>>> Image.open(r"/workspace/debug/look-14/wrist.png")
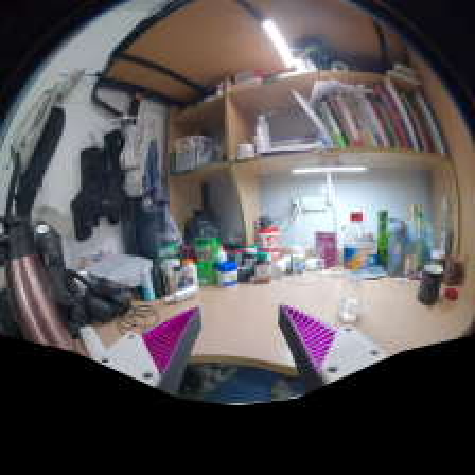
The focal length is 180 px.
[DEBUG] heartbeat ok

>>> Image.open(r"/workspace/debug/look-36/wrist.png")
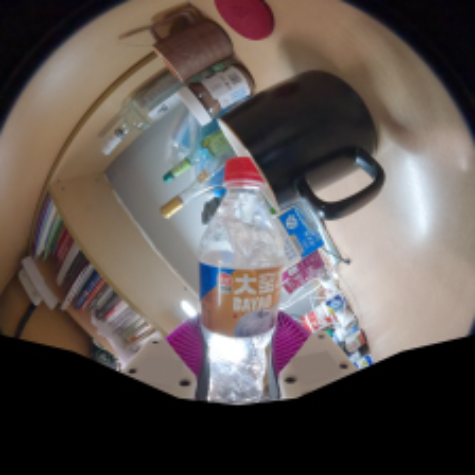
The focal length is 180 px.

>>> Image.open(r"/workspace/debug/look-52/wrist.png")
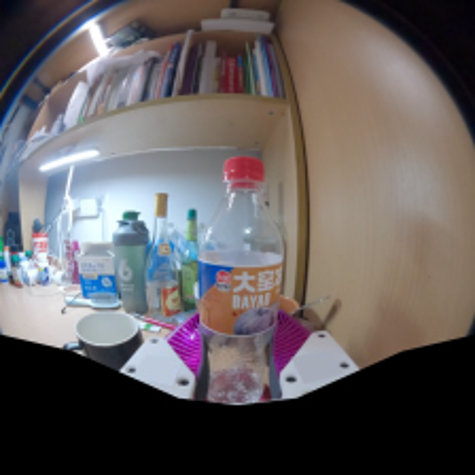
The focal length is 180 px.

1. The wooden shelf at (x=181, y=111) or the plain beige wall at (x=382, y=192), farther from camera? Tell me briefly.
The more distant is the wooden shelf.
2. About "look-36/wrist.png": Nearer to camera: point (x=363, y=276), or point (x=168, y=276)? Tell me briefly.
That would be point (x=363, y=276).
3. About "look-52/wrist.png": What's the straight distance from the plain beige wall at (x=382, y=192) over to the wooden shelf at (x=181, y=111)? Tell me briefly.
Estimated: 40 centimetres.
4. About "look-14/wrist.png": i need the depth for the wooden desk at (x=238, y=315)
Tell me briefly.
Roughly 46 centimetres from the viewpoint.
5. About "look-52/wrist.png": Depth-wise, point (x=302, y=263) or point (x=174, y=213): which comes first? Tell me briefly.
Point (x=302, y=263) is closest.
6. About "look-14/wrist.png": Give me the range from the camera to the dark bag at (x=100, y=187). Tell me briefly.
The dark bag at (x=100, y=187) sits about 54 centimetres away.
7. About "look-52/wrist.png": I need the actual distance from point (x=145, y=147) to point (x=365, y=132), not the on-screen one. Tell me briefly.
Roughly 58 centimetres in a straight line.
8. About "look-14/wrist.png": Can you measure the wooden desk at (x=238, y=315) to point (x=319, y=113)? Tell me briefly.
About 79 centimetres.
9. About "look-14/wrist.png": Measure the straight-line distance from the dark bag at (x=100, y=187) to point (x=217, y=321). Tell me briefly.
It comes to 63 centimetres.
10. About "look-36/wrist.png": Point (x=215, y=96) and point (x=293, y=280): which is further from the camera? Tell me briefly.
Probably point (x=293, y=280).
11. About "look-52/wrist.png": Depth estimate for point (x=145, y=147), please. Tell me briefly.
48 centimetres, roughly.
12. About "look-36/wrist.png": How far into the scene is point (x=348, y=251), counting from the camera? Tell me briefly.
Maybe 32 centimetres.
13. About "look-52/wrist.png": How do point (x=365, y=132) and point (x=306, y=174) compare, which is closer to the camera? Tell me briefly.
Point (x=365, y=132), I think.
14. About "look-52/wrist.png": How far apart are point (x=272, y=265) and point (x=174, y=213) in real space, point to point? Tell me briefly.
64 centimetres or so.
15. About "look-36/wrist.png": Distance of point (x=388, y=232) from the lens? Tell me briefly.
About 15 centimetres from the camera.
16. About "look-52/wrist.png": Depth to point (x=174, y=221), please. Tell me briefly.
Approximately 67 centimetres.
